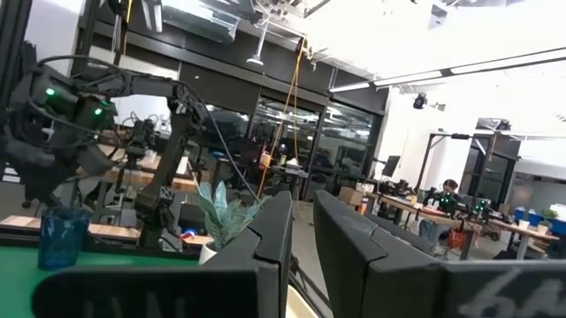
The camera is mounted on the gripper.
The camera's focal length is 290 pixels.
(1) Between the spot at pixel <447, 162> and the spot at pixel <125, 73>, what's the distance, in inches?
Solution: 149.0 in.
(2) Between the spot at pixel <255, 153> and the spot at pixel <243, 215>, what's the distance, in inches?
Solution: 115.3 in.
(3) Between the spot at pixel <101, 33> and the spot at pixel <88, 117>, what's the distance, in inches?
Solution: 143.1 in.
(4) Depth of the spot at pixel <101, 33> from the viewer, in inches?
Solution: 132.6 in.
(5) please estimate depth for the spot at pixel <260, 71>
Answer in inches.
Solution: 153.7 in.
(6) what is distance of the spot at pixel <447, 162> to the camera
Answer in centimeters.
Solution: 351.9 cm.
